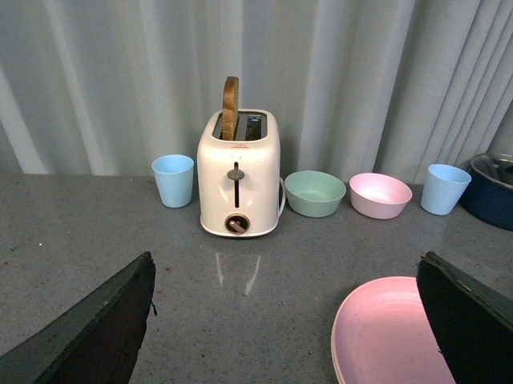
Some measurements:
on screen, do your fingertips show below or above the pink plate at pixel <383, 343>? above
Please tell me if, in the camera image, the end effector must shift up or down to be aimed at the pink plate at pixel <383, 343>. down
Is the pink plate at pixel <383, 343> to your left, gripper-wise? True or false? false
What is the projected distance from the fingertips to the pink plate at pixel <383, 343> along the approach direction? 16.3 centimetres
